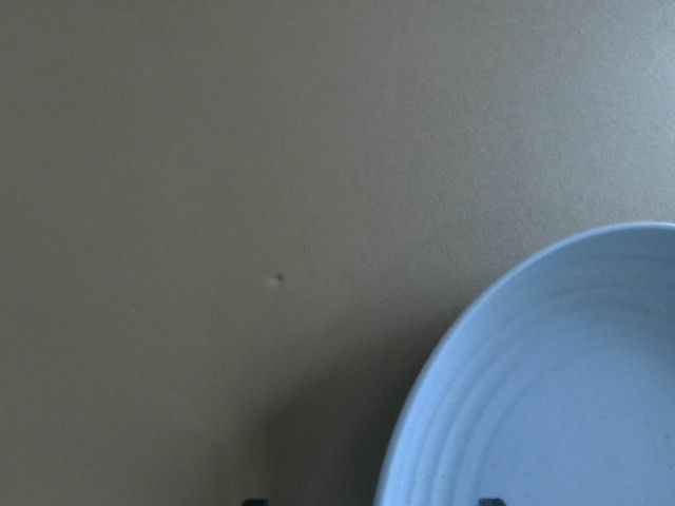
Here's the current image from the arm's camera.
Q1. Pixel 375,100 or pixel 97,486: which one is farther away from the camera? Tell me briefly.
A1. The farther one is pixel 375,100.

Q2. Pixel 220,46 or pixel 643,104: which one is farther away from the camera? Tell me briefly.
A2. The farther one is pixel 643,104.

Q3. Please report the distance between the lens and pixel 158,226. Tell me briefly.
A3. Approximately 16.4 centimetres.

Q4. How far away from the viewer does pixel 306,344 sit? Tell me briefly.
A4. Around 16.9 centimetres.

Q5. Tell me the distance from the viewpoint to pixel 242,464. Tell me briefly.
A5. Roughly 15.8 centimetres.

